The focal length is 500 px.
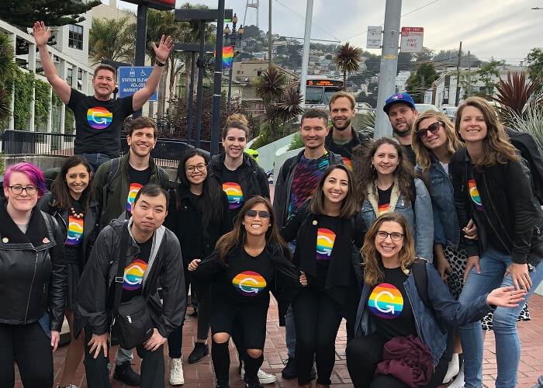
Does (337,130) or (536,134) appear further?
(536,134)

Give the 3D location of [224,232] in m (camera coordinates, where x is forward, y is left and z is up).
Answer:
(4.28, 0.40, -0.33)

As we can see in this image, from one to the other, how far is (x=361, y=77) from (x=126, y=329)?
7656cm

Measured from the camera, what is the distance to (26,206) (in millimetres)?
3174

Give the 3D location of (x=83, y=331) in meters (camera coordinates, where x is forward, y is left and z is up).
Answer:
(3.73, 1.39, -1.02)

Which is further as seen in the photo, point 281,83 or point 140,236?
point 281,83

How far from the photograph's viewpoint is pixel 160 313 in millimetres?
3451

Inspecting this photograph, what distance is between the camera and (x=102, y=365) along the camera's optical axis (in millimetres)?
3266

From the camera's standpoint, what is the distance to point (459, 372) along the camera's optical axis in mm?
3918

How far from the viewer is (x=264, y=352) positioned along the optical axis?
4.64 meters

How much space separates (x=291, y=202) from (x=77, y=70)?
3478 cm

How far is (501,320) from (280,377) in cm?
181

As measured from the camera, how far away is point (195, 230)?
4.19 meters

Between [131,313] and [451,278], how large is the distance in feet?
7.77

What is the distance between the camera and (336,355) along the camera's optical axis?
467cm

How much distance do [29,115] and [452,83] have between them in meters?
51.9

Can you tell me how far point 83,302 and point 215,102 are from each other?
28.5ft

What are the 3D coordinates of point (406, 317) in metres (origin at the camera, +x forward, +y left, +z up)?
(3.33, -0.89, -0.82)

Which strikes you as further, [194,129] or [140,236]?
[194,129]

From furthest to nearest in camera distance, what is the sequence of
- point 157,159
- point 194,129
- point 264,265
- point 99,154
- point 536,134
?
point 194,129 → point 157,159 → point 536,134 → point 99,154 → point 264,265

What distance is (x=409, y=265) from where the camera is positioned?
338 centimetres

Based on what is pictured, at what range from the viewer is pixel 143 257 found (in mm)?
3342

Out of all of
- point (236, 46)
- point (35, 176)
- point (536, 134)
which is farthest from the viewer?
point (236, 46)
